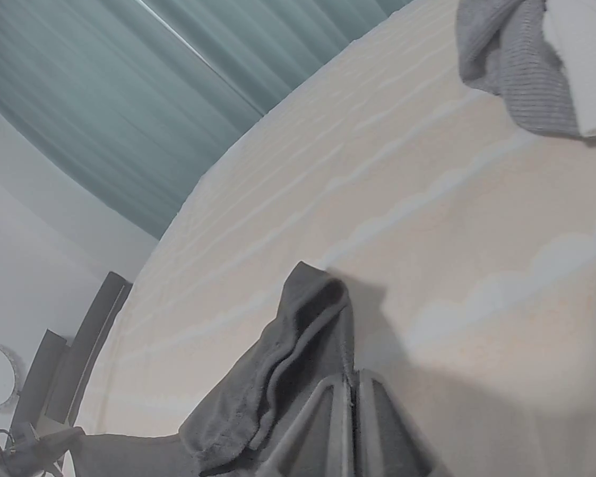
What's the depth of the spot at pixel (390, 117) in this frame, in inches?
Looks like 9.3 inches.

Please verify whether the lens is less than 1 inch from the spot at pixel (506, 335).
no

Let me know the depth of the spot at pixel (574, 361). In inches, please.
2.1 inches, roughly.

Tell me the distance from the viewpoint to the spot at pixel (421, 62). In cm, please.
It's about 26.2 centimeters away.

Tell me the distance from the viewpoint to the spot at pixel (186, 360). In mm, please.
Depth: 264 millimeters.

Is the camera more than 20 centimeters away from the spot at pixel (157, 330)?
yes

